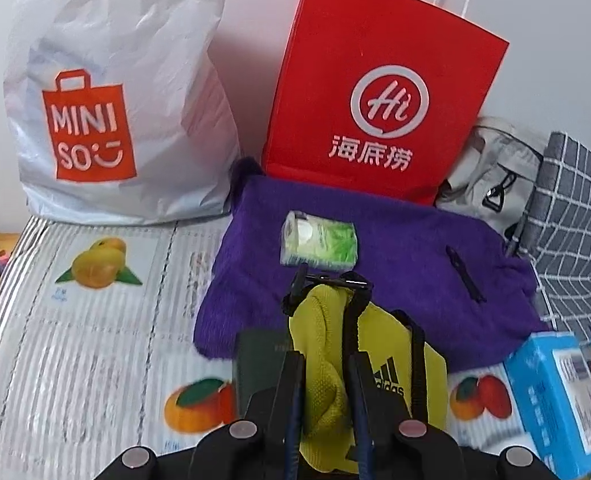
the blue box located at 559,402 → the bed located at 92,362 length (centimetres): 41.2
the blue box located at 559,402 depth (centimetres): 22.8
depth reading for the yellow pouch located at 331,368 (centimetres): 10.5
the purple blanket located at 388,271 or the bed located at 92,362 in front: bed
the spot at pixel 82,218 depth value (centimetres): 32.4
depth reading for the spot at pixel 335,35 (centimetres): 29.0
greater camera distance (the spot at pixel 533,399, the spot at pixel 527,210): spot at pixel 527,210
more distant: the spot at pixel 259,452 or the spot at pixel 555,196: spot at pixel 555,196
